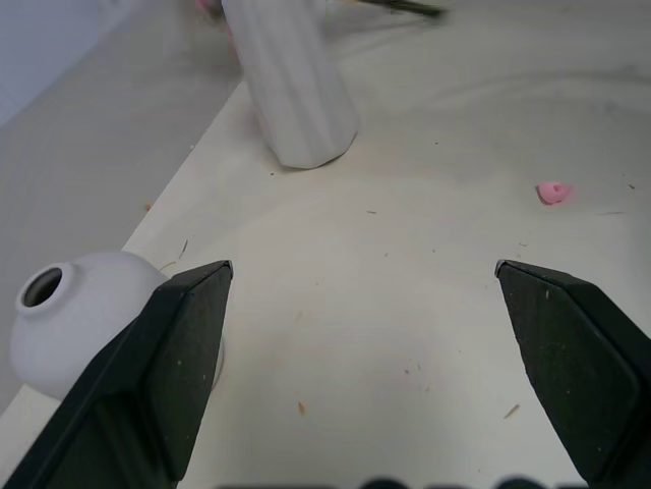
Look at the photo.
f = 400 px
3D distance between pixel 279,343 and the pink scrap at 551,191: 7.3 inches
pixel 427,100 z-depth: 13.1 inches
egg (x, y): egg not found
